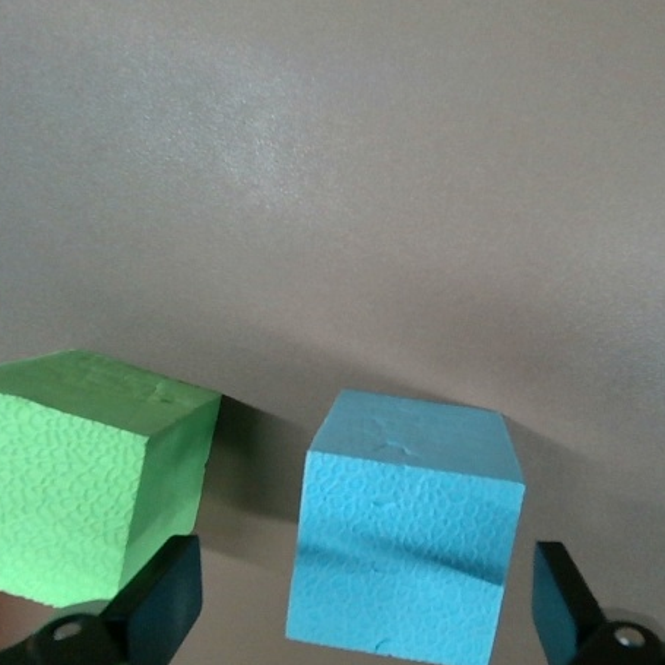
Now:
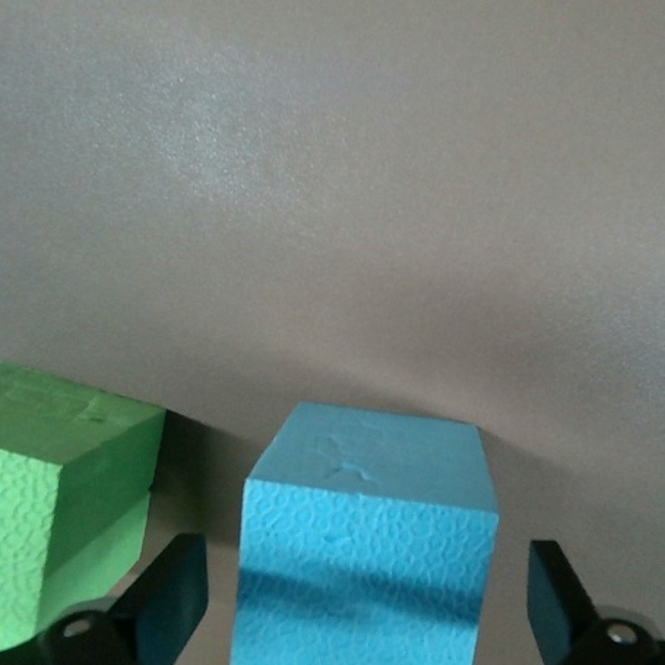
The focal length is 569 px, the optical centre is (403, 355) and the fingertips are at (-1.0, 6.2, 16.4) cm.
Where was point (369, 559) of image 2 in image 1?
[411, 522]
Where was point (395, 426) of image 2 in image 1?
[429, 411]
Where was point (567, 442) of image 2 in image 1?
[583, 429]
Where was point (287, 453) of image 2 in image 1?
[338, 431]
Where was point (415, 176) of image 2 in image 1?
[450, 188]
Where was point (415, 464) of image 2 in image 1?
[450, 442]
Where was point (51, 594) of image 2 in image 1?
[133, 549]
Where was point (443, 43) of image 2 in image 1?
[478, 70]
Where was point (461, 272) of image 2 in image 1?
[489, 275]
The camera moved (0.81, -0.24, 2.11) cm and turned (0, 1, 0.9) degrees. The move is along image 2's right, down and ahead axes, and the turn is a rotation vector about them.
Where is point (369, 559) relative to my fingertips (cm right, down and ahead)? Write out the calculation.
In image 1: (411, 522)
Lens distortion: small
With the camera's turn undone = (411, 522) rotated by (0, -1, -0.9) degrees = (404, 522)
Parallax in y = 522 - 559 = -37 px
Pixels from centre = 522 - 355 = 167 px
Depth = (focal length × move down - pixels from centre × move ahead) / parallax = (569 × (-0.24) - 167 × 2.11) / (-37) = (-136.56 - 352.37) / (-37) = -488.93 / (-37) = 13.2 cm
Right of the camera = (x - centre x) × depth / focal length = (369 - 403) × 13.2 / 569 = -0.8 cm
Down from the camera = (y - centre y) × depth / focal length = (559 - 355) × 13.2 / 569 = 4.7 cm
Offset = (right, down, depth) - fingertips = (-0.8, 4.7, 13.2) - (-1.0, 6.2, 16.4) = (0.2, -1.5, -3.2) cm
Would closing now pinch that exact spot? maybe
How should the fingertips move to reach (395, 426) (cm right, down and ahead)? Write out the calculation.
In image 1: (429, 411)
Lens distortion: small
With the camera's turn undone = (429, 411) rotated by (0, -1, -0.9) degrees = (420, 411)
Parallax in x = 420 - 395 = 25 px
Pixels from centre = 420 - 403 = 17 px
Depth = (focal length × move right - pixels from centre × move ahead) / parallax = (569 × 0.81 - 17 × 2.11) / 25 = (460.89 - 35.87) / 25 = 425.02 / 25 = 17.0 cm
Right of the camera = (x - centre x) × depth / focal length = (395 - 403) × 17.0 / 569 = -0.2 cm
Down from the camera = (y - centre y) × depth / focal length = (426 - 355) × 17.0 / 569 = 2.1 cm
Offset = (right, down, depth) - fingertips = (-0.2, 2.1, 17.0) - (-1.0, 6.2, 16.4) = (0.8, -4.1, 0.6) cm
Would closing now pinch that exact spot? no
